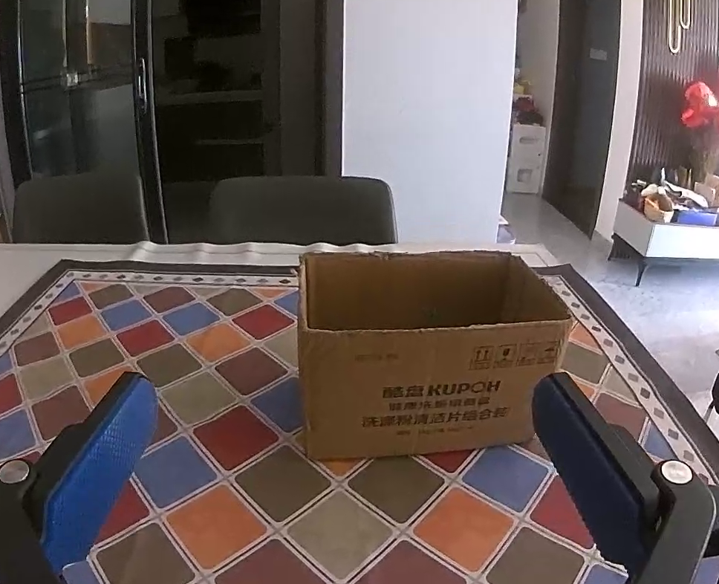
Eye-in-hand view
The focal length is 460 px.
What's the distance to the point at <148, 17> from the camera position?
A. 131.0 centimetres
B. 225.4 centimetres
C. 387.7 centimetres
A
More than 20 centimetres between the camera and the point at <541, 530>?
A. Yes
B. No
A
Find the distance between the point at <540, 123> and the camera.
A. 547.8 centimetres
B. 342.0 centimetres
B
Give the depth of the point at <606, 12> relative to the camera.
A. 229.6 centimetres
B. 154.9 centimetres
A
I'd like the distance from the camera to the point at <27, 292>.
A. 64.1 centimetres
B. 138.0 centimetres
A
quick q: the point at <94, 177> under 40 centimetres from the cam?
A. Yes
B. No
B
